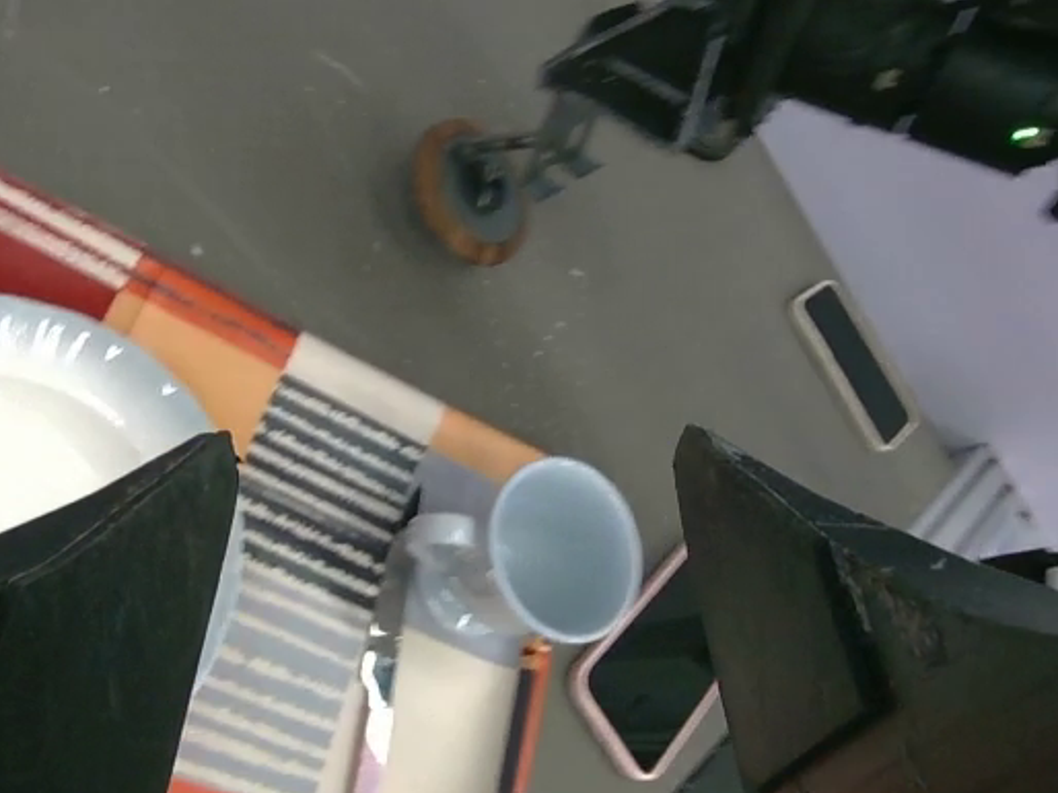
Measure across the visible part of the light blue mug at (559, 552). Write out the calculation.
True span: about 11.9 cm
Endpoints: (431, 611), (633, 519)
Apparent span = sqrt((633 - 431)^2 + (611 - 519)^2) = 222 px
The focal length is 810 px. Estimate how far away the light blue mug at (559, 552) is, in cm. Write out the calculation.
Distance = focal length * true span / apparent span = 810 * 11.9 / 222 = 43.4 cm
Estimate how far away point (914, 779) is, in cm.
7.1
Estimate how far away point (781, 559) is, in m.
0.10
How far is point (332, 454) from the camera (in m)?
0.43
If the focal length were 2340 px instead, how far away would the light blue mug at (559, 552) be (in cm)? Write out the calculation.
Distance = focal length * true span / apparent span = 2340 * 11.9 / 222 = 125.4 cm
